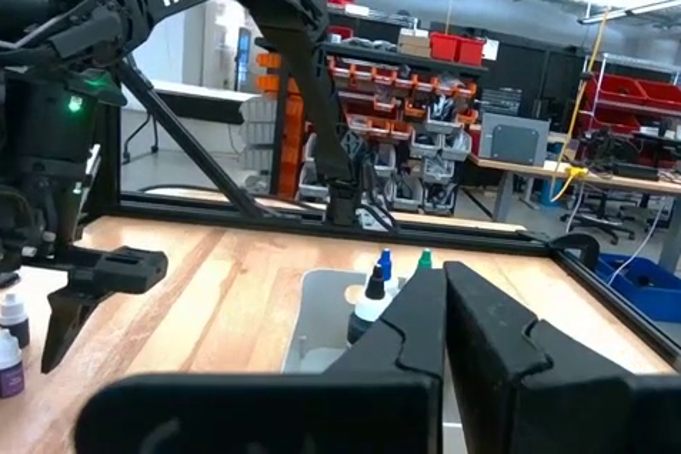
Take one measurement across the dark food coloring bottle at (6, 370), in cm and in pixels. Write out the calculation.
True span: about 4.8 cm
Endpoints: (6, 329), (6, 397)
Span in pixels = 397 - 329 = 68 px
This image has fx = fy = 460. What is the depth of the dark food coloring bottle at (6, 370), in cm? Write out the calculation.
Distance from the camera = focal length * true span / span in pixels = 460 * 4.8 / 68 = 32.5 cm
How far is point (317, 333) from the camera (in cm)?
42.7
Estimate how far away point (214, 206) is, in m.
0.75
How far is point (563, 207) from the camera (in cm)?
375.6
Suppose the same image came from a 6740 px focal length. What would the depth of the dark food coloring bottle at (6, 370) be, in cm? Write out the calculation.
Distance from the camera = focal length * true span / span in pixels = 6740 * 4.8 / 68 = 475.8 cm
